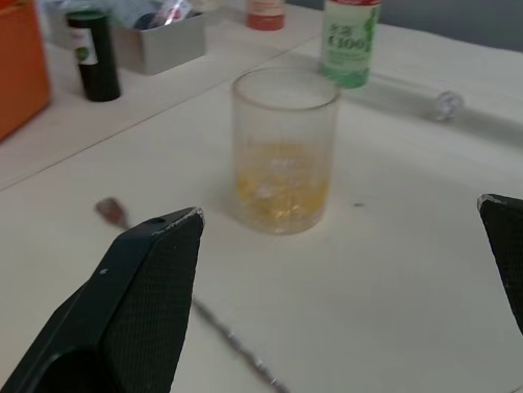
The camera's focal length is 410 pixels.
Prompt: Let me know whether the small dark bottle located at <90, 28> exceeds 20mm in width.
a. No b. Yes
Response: b.

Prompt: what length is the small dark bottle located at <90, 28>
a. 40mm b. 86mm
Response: b.

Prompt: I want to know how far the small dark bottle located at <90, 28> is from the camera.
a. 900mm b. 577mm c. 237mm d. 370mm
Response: d.

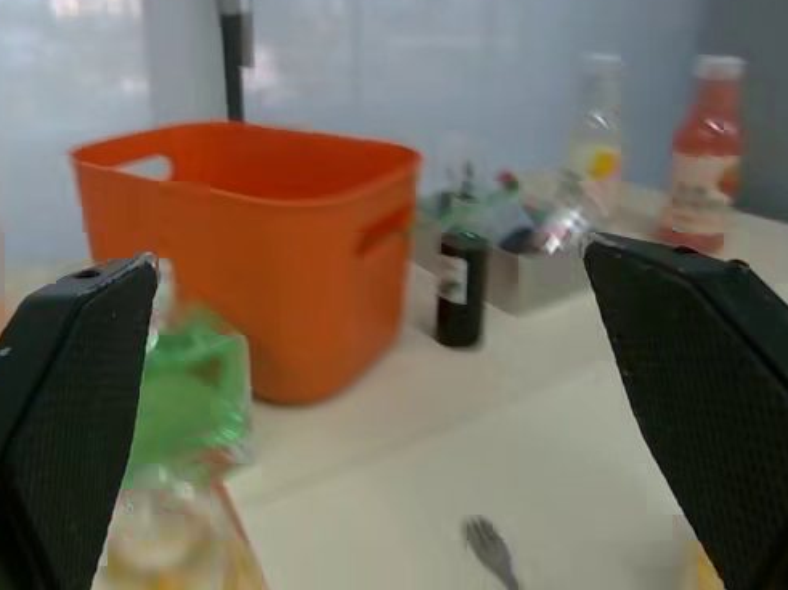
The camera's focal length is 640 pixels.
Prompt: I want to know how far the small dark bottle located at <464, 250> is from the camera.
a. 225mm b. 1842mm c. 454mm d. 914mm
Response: c.

